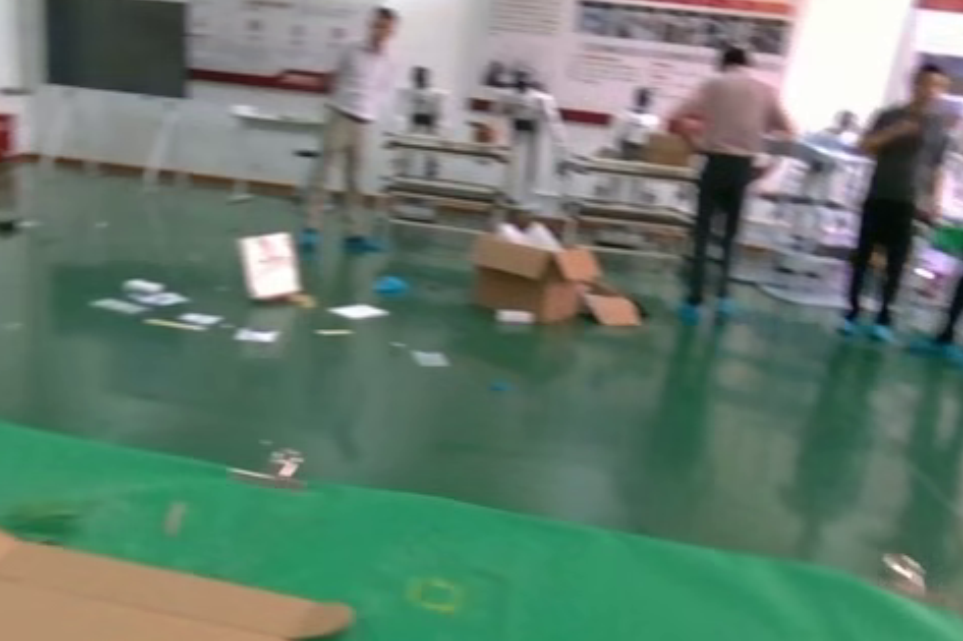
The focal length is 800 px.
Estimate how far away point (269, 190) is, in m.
6.725
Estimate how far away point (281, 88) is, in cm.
640.0
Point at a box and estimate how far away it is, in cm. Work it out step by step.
Pixel: (538, 281)
Endpoints: (475, 272), (582, 288)
Apparent size = √((582 − 475)² + (288 − 272)²) = 108 px
Physical size ≈ 60.2 cm
Depth = focal length × physical size ÷ apparent size = 800 × 60.2 ÷ 108 = 445.9 cm
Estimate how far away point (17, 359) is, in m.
3.123
